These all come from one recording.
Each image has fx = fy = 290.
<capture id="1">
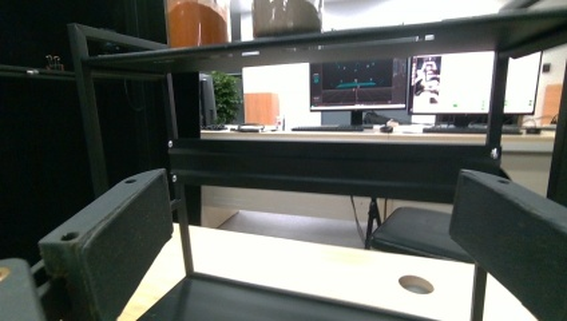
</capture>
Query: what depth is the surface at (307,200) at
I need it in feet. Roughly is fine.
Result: 5 feet
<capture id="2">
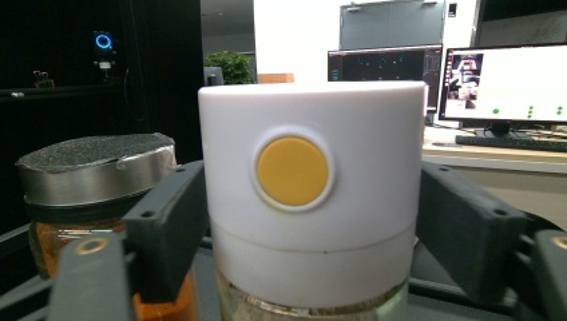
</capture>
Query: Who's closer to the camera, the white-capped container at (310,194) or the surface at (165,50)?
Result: The white-capped container at (310,194)
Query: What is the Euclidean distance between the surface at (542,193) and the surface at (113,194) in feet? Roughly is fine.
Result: 5 feet
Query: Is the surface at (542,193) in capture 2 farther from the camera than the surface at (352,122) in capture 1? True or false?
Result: False
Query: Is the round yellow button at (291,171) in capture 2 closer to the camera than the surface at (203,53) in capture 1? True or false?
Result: True
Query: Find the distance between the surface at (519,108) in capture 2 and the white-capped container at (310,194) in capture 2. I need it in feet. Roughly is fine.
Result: 6 feet
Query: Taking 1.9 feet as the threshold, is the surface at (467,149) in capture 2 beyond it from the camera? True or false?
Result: True
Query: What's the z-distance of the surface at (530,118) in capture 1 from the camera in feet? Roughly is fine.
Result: 5 feet
